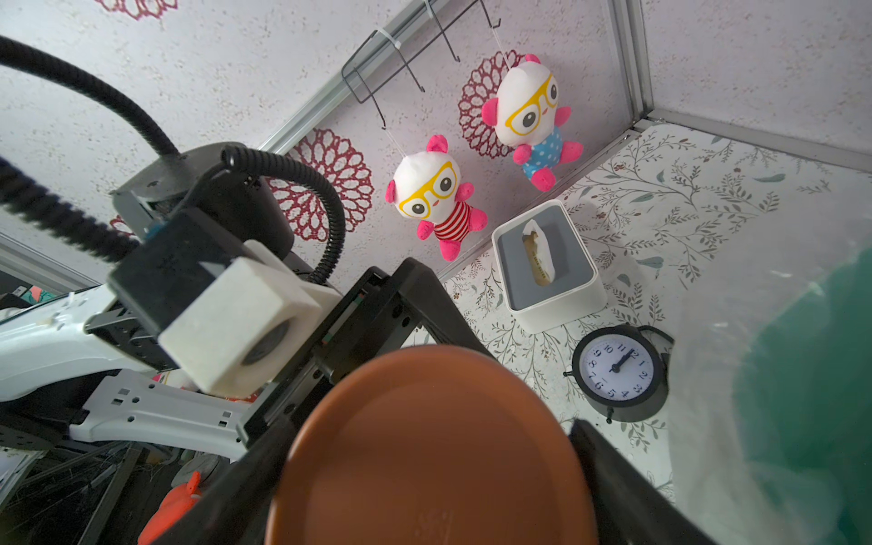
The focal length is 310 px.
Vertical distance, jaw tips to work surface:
12.3 inches
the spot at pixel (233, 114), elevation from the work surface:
17.0 inches
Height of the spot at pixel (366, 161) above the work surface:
9.9 inches
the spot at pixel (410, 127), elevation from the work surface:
9.7 inches
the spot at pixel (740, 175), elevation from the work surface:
0.0 inches
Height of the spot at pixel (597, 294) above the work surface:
1.2 inches
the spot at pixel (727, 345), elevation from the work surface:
10.3 inches
